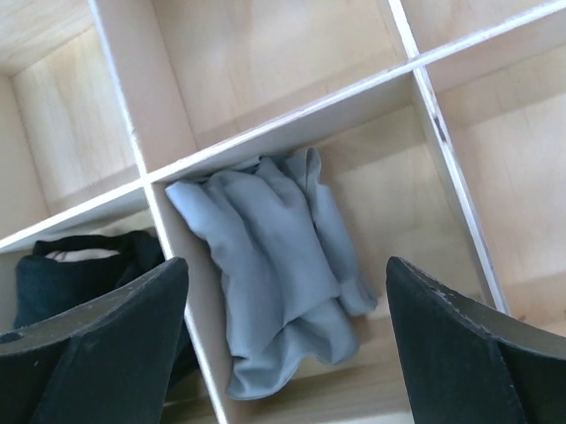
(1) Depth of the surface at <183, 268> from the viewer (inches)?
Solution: 6 inches
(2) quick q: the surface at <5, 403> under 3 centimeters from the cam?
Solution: No
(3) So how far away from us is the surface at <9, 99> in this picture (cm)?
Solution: 24 centimeters
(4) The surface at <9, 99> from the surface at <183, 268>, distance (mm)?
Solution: 183 millimeters
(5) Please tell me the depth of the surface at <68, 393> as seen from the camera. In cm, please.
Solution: 7 centimeters
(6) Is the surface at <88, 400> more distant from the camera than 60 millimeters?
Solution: Yes
